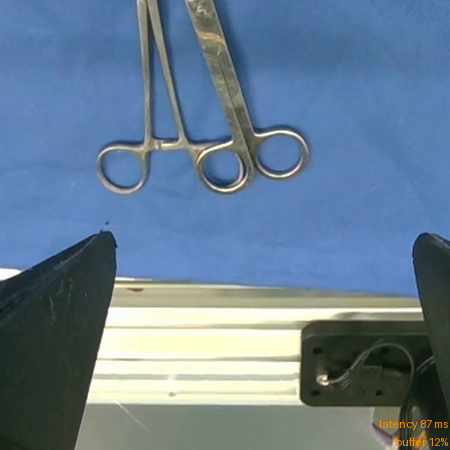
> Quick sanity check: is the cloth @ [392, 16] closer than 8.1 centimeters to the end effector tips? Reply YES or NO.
NO
